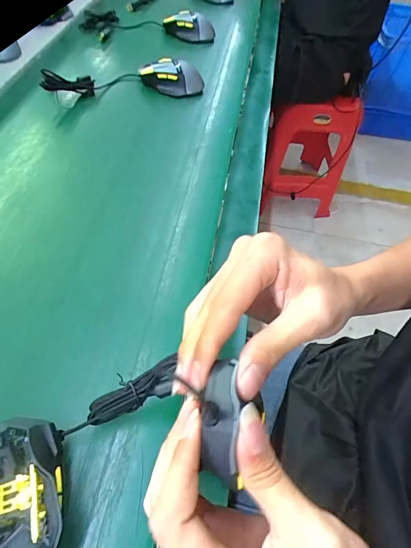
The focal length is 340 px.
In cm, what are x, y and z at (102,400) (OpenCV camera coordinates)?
(-8.4, 10.4, 27.9)

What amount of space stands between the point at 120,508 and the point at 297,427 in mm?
182

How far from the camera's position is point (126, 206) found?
0.49 m

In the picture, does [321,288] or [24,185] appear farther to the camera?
[24,185]

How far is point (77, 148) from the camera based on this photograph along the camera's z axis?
503 mm

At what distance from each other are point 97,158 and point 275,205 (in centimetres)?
107.9

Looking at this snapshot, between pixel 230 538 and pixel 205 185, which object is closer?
pixel 230 538

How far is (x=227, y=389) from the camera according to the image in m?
0.17

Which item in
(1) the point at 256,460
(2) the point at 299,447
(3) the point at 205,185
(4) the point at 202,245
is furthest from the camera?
(3) the point at 205,185

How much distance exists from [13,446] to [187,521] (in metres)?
0.19

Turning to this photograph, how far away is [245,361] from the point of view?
17.8cm

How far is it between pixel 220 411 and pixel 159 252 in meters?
0.32

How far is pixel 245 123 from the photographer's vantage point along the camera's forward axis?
582 millimetres

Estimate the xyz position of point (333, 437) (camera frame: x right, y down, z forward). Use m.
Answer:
(0.120, 0.153, 0.320)

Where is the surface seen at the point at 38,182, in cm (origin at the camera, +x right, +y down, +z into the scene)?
(-22.8, -12.5, 46.5)

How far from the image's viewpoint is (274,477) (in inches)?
6.19

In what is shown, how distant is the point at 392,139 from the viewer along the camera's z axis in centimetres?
183.8

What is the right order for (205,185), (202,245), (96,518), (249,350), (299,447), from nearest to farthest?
(249,350) < (96,518) < (299,447) < (202,245) < (205,185)

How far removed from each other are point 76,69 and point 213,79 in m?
0.39

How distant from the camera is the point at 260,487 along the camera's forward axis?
156mm

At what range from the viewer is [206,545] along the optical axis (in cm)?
14.2

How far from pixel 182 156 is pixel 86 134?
0.508ft

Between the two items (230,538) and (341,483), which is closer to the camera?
(230,538)
